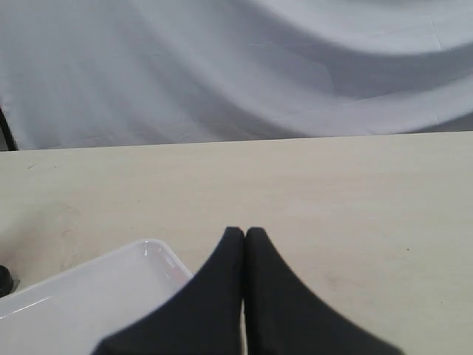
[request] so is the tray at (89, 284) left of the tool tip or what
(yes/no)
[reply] Yes.
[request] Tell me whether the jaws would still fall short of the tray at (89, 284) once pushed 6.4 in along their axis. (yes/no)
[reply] Yes.
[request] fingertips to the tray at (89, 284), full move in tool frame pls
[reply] Left 6.2 in, then down 7.4 in, then forward 8.9 in.
